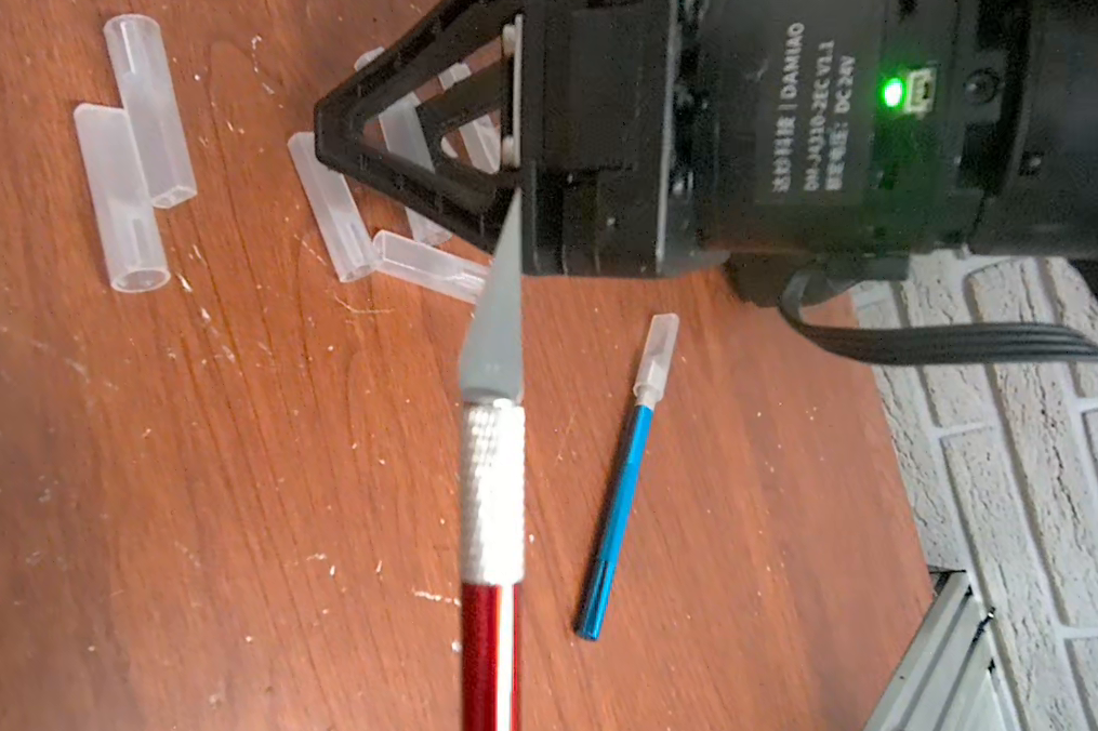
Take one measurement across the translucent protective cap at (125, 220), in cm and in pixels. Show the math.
Physical span ~ 4.2 cm
Endpoints: (97, 105), (143, 291)
Span in the image = sqrt((143 - 97)**2 + (291 - 105)**2) = 192 px
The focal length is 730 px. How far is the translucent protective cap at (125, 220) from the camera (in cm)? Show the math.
Distance from the camera = focal length * physical span / span in the image = 730 * 4.2 / 192 = 16.0 cm
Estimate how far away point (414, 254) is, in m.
0.227
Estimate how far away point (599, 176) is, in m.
0.153
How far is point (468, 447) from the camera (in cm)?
7.9
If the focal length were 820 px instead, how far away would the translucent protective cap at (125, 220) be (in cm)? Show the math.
Distance from the camera = focal length * physical span / span in the image = 820 * 4.2 / 192 = 17.9 cm
